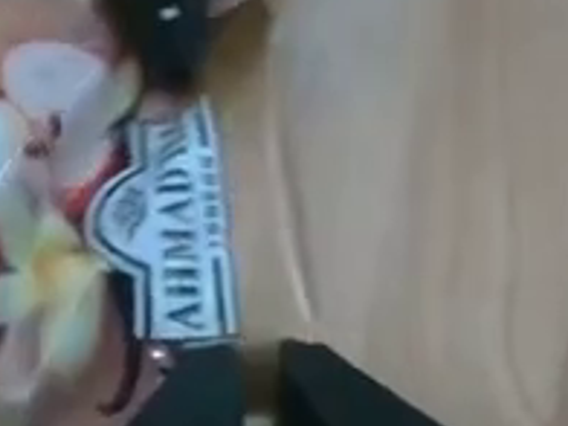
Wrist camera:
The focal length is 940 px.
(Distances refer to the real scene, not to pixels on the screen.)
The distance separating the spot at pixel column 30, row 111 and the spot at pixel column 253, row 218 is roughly 3 centimeters.
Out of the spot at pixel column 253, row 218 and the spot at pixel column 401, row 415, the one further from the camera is the spot at pixel column 253, row 218.
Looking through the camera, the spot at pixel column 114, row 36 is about 11 centimeters away.
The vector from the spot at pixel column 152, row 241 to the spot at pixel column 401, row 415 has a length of 4 centimeters.
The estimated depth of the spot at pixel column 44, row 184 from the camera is 11 centimeters.
